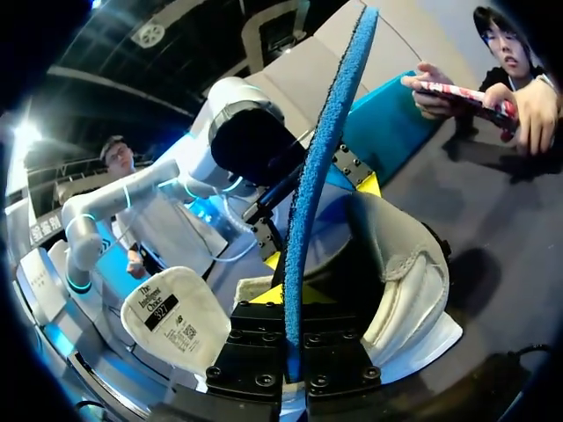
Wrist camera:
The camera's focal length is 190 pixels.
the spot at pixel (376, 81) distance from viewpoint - 59.7 in
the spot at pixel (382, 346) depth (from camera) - 2.5 in
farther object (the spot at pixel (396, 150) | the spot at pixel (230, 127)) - The spot at pixel (396, 150)
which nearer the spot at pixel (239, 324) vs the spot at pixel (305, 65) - The spot at pixel (239, 324)
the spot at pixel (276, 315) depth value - 3.0 in
